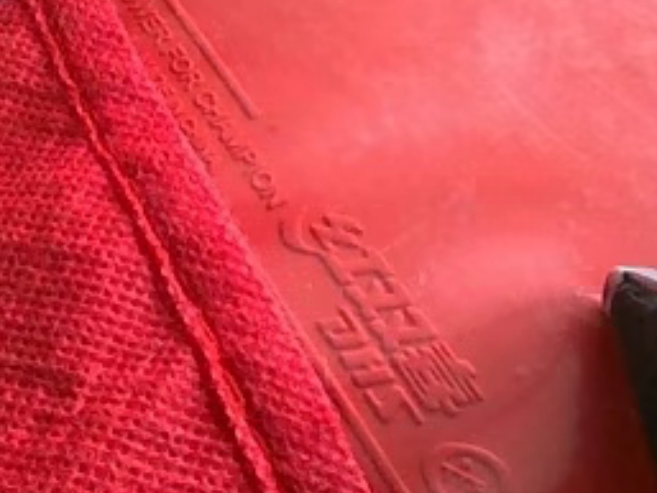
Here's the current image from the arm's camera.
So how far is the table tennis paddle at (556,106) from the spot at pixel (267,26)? Approx. 3.5cm.
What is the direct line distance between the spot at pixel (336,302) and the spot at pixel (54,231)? Approx. 3.1cm.
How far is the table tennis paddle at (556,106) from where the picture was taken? Approx. 12.1cm.
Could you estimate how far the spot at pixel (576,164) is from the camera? Approx. 11.9cm.
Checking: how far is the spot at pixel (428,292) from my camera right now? Approx. 11.0cm.
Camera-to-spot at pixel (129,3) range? Approx. 12.3cm.
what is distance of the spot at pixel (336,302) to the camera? Approx. 10.8cm.
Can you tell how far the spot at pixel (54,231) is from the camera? Approx. 10.6cm.
